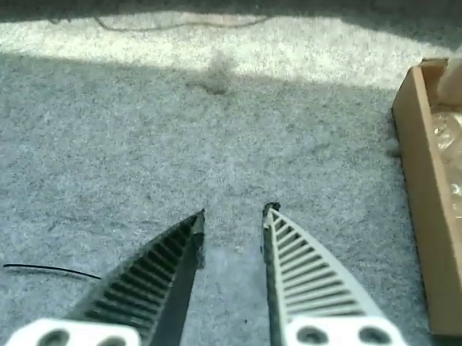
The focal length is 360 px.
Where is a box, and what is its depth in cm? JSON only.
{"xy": [424, 195], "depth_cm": 20.6}
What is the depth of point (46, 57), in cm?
30.8
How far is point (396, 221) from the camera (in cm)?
22.4
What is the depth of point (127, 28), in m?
0.313
